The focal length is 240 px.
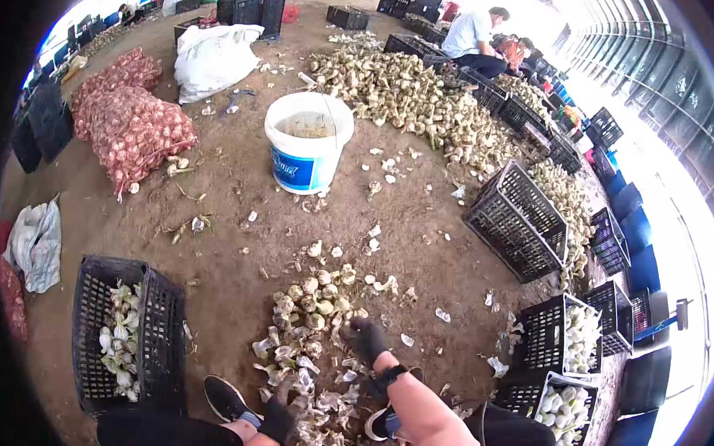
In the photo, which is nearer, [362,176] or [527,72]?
[362,176]

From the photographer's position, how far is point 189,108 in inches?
33.09

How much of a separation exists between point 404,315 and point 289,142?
0.600 m

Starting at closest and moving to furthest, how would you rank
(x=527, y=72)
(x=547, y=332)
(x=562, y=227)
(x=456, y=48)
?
(x=547, y=332)
(x=562, y=227)
(x=456, y=48)
(x=527, y=72)

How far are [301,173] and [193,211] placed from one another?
386mm

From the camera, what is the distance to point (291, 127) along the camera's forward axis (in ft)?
2.549

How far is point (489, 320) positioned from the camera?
731 millimetres

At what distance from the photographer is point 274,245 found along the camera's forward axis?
699 mm

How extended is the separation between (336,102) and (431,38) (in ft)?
8.198

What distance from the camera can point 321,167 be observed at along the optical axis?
715 millimetres

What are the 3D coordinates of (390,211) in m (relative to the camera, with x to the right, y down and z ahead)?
(0.120, -0.041, 0.866)

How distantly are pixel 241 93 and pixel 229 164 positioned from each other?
0.490m

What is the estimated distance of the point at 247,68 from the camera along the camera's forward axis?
40.62 inches

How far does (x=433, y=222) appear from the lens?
34.58 inches

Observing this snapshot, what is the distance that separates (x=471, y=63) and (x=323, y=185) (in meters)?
1.798

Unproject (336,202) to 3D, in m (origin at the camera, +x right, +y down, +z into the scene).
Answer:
(-0.070, -0.071, 0.831)

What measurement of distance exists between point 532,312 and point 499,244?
320mm

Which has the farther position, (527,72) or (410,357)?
(527,72)

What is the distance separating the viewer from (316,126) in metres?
0.816

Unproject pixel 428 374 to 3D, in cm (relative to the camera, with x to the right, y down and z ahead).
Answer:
(21.3, 46.2, 61.2)

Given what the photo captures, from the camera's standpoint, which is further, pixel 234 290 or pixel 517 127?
pixel 517 127

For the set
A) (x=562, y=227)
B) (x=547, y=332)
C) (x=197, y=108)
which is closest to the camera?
(x=547, y=332)

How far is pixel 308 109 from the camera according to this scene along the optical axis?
2.356 ft
